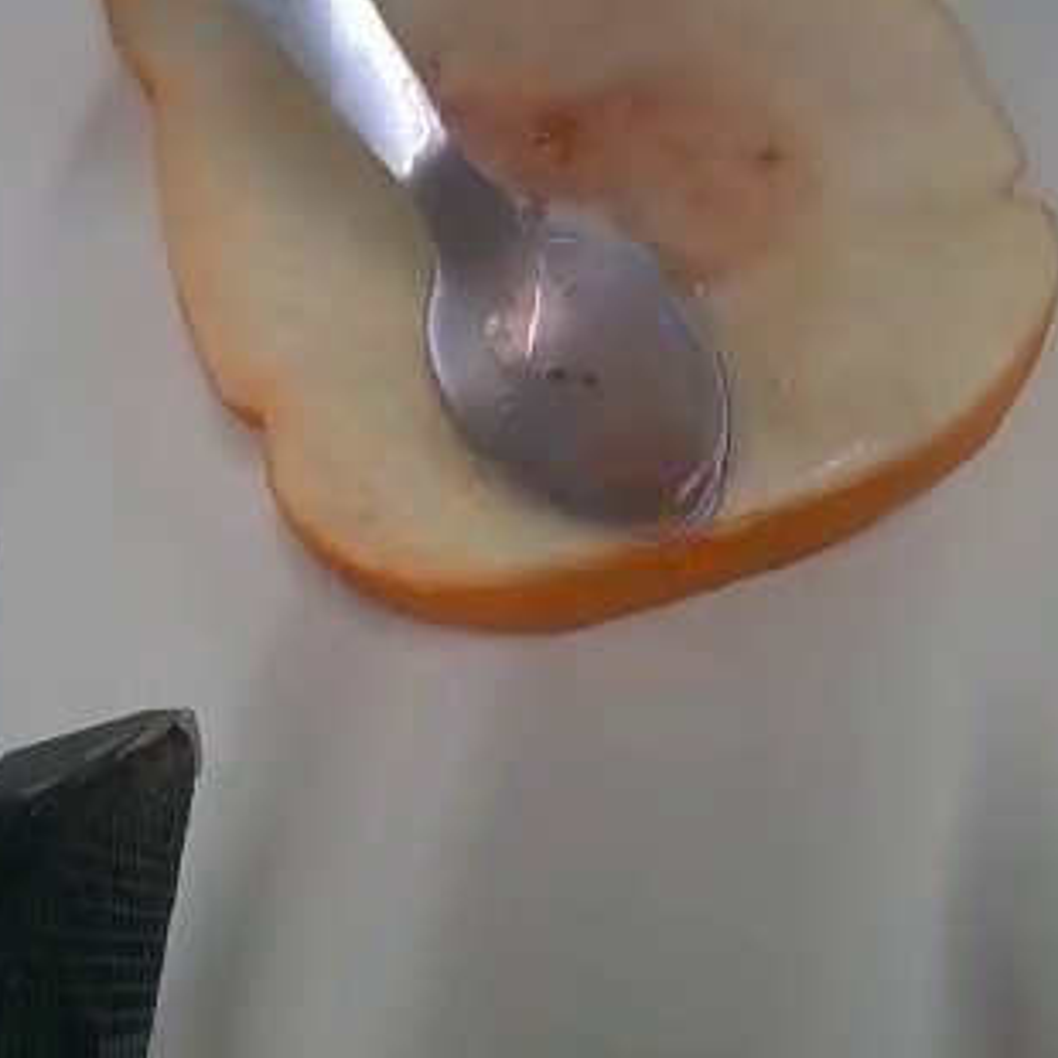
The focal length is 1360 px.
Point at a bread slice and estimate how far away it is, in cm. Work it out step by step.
Position in the image: (660, 18)
Edge pixels: (181, 303), (981, 85)
Span in pixels = √((981 - 181)² + (303 - 85)²) = 829 px
True span ≈ 10.2 cm
Depth = focal length × true span / span in pixels = 1360 × 10.2 / 829 = 16.7 cm
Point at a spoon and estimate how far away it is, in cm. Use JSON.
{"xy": [575, 383], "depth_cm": 14.8}
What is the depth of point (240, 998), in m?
0.139
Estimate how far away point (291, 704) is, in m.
0.152
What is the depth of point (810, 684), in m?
0.145
